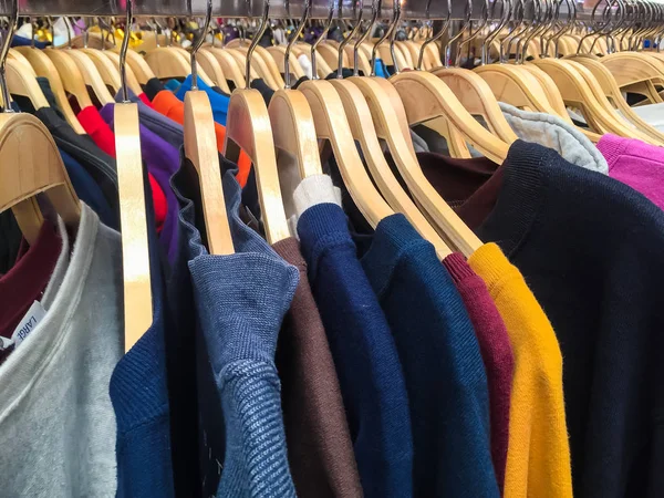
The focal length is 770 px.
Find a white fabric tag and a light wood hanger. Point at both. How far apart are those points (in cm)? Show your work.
White fabric tag: at (28, 323), depth ≈ 60.7 cm
Light wood hanger: at (133, 209), depth ≈ 57.7 cm
Offset in the image plane ≈ 12.7 cm
Depth offset = 60.7 − 57.7 = 3.0 cm
Straight-line distance = √(offset in the image plane² + depth offset²) = √(12.7² + 3.0²) = 13.0 cm
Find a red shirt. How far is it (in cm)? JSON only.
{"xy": [109, 148], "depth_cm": 85.5}
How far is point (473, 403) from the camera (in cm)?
50.0
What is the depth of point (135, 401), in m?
0.465
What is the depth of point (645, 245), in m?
0.547
